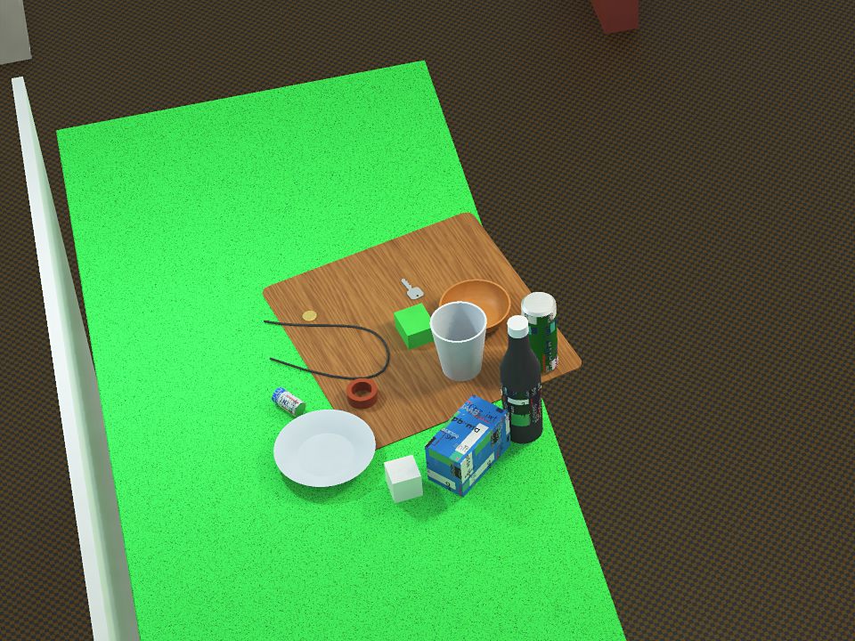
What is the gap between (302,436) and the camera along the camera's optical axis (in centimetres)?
353.3

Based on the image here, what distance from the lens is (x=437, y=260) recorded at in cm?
379.2

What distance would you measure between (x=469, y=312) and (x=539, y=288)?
1313 millimetres

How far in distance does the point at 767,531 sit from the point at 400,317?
1.08 metres

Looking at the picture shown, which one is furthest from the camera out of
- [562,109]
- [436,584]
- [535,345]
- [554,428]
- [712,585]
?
[562,109]

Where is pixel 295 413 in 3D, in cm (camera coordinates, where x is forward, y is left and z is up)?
(356.2, 20.2, -14.2)

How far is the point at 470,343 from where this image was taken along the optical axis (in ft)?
11.58

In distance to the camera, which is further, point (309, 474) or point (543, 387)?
point (543, 387)

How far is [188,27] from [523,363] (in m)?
2.41

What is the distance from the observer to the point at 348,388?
11.749 feet

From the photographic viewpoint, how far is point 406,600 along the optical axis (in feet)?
10.88

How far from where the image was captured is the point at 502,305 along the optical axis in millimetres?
3688

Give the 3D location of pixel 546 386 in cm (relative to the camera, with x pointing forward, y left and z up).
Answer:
(469.0, -23.9, -13.3)

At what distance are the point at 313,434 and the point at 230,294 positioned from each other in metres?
0.35

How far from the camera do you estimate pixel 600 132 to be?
521.5cm

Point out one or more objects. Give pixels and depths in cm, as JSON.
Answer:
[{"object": "battery", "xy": [289, 401], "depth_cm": 356.6}, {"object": "bottle", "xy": [521, 384], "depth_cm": 341.4}]

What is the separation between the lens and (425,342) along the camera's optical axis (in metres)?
3.66

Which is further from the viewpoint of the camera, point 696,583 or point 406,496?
point 696,583
